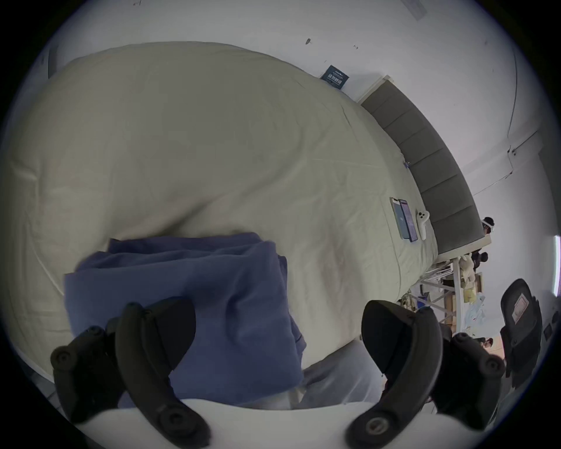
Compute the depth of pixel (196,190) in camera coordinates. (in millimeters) 166
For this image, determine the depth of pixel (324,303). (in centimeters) 21.2
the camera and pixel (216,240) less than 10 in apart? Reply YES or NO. YES
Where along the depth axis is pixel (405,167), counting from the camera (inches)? 26.1
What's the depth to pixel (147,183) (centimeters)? 13.8
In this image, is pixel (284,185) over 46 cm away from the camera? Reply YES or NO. NO
